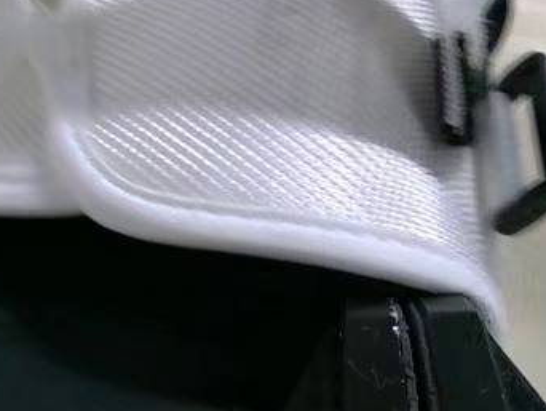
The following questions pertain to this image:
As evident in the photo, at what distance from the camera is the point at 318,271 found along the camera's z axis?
94 millimetres

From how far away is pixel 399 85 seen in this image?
0.327 ft

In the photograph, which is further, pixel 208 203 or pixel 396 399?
pixel 208 203

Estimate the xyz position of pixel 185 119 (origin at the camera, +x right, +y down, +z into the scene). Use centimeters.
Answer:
(-1.3, -1.2, 9.4)

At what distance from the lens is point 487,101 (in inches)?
3.82

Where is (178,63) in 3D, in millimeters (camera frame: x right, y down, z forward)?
(-15, -22, 101)

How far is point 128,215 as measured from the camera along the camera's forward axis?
8.6cm

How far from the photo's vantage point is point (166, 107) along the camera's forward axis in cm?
9.6

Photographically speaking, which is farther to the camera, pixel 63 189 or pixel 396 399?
pixel 63 189

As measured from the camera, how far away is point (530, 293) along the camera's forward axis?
0.485 feet

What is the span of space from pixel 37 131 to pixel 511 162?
7.2 cm

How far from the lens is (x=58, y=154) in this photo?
0.301 ft

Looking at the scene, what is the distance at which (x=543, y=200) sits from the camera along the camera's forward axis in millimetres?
88

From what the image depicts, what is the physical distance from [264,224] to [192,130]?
2.0 cm
